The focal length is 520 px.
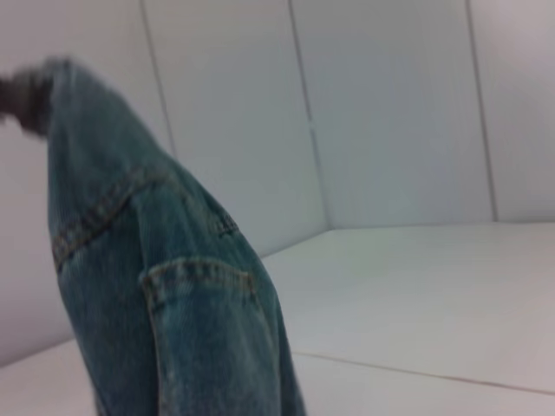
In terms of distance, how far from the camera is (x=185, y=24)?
93.4cm

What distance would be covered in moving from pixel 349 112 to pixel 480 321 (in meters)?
0.613

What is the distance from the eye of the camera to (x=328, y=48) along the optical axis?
106.4cm

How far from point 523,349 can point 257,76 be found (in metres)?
0.745

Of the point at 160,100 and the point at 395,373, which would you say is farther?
the point at 160,100

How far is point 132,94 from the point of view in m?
0.841

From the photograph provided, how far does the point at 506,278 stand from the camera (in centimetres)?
68.1

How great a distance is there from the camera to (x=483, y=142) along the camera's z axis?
92.9 cm

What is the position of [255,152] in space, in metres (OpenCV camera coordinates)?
(-0.054, -0.109, 1.013)

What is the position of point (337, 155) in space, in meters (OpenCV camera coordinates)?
(0.116, -0.114, 1.115)

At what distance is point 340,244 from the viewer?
104.9 centimetres

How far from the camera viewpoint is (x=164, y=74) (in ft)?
2.921

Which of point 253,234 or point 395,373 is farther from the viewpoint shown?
point 253,234

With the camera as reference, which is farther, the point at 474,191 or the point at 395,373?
the point at 474,191

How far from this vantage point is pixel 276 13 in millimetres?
1103

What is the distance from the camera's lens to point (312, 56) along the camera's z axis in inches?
42.88

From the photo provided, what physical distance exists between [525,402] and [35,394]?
0.509 meters

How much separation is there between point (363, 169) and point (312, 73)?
22.8cm

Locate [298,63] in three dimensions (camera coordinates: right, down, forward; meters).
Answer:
(0.033, -0.311, 1.123)

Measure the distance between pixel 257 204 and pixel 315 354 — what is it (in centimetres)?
50.2

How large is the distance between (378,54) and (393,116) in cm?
12.1
